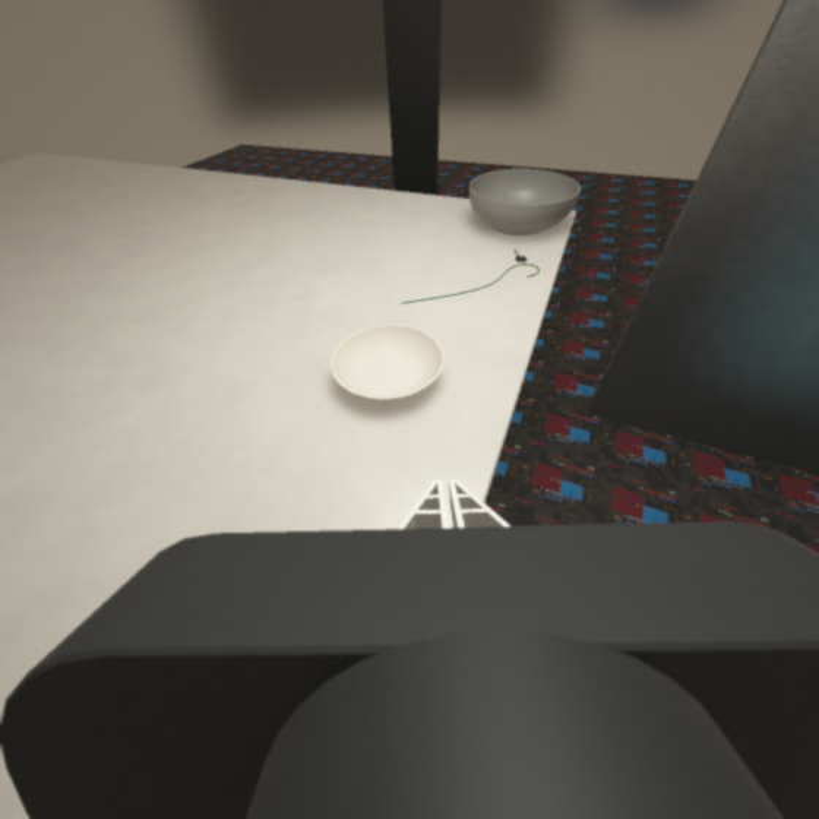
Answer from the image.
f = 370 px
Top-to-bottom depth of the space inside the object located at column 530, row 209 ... 7.3 cm
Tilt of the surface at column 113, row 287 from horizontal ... 0°
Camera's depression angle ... 48°
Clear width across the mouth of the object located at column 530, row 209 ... 21.6 cm
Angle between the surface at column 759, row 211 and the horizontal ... 90°
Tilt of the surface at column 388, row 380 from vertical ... 90°
